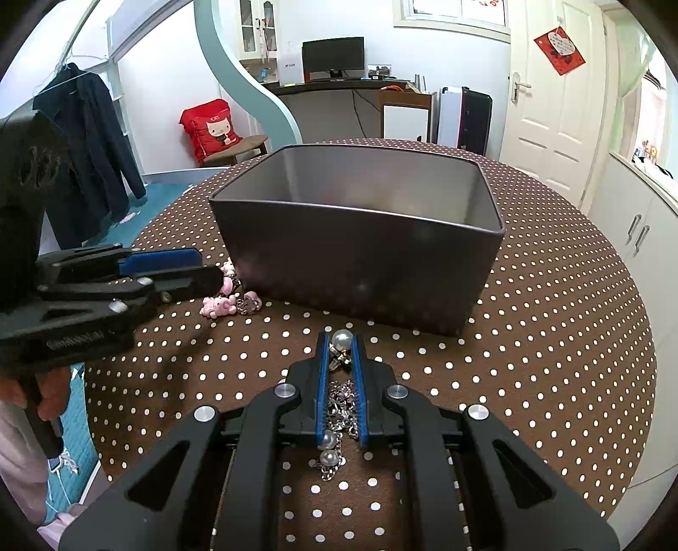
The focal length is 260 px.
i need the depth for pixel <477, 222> It's about 12.9 centimetres away.
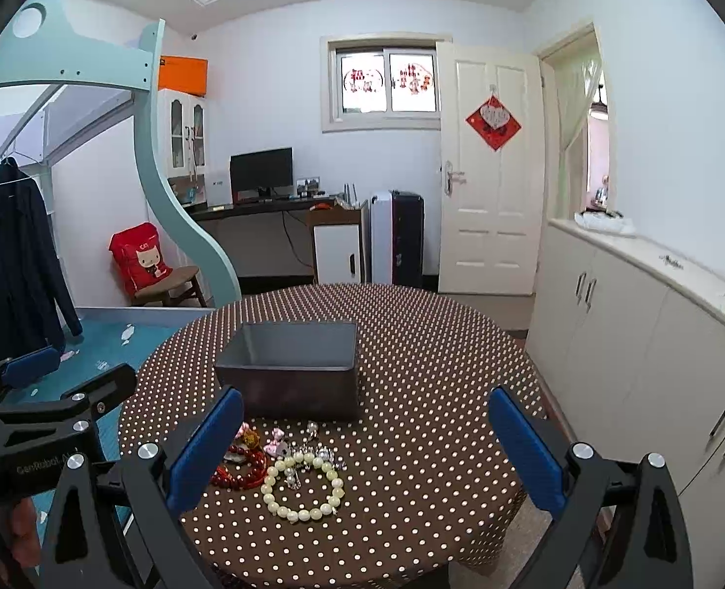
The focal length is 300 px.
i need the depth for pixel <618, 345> It's about 69.1 centimetres away.
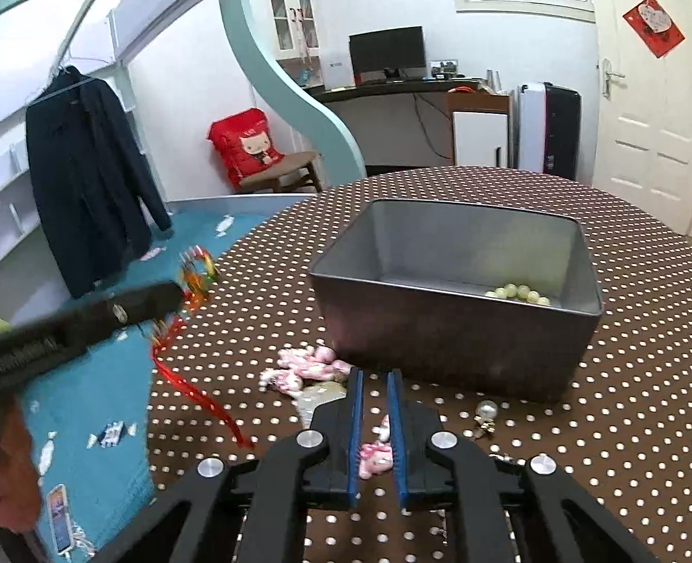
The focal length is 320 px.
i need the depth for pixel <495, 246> It's about 20.2 centimetres away.
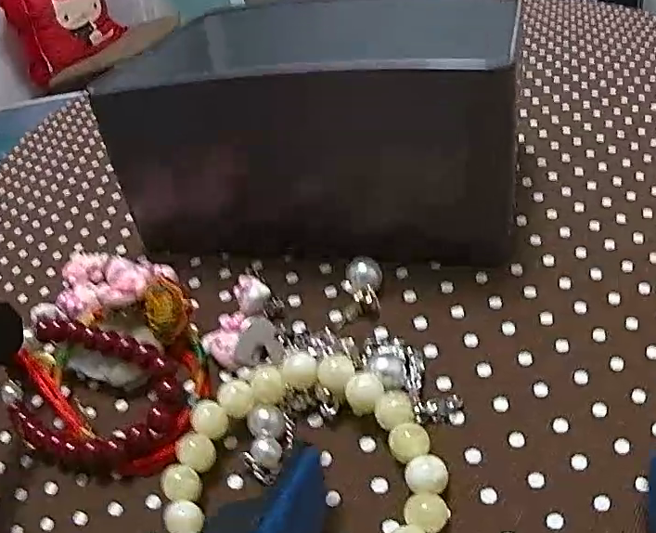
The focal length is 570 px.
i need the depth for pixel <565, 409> It's about 13.4 centimetres away.
